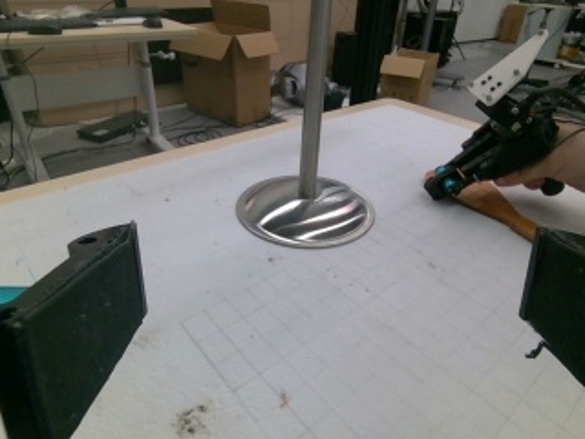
- How do the point at (x=108, y=183) and the point at (x=421, y=53) compare, which is closer to the camera?
- The point at (x=108, y=183).
- Estimate how far the point at (x=13, y=205) lies from the point at (x=474, y=344) in the physical scene. Round it. Say it as you would aloud.
- Forty-five centimetres.
- Judging from the image, how far is the point at (x=108, y=183) from the point at (x=499, y=209)? Round it. Say it as you would aloud.
- Forty-five centimetres.
- How far would I have to move to get from the point at (x=417, y=302) to the point at (x=2, y=229) in a straight line? Round it. Say it as you would aloud.
- Thirty-nine centimetres.
- The point at (x=499, y=209) or the point at (x=417, y=302), which one's closer?
- The point at (x=417, y=302).
